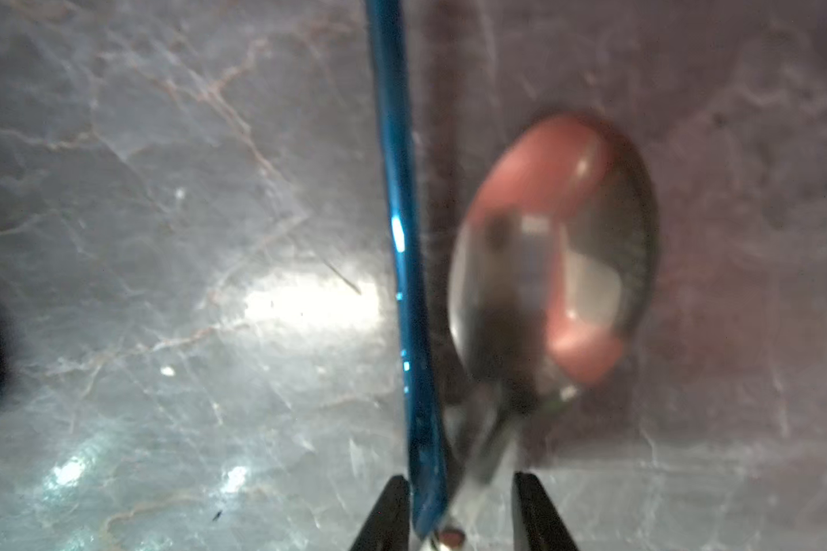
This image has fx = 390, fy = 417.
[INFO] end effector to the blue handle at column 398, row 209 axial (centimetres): 1
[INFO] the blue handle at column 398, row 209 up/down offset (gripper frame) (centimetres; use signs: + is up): 7
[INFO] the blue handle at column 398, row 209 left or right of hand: left
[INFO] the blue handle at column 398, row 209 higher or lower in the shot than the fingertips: higher
